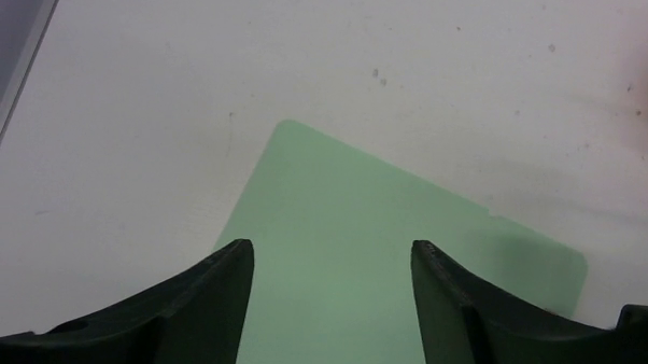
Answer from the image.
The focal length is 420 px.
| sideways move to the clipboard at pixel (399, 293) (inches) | 2 right |
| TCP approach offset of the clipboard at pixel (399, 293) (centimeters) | 8 |
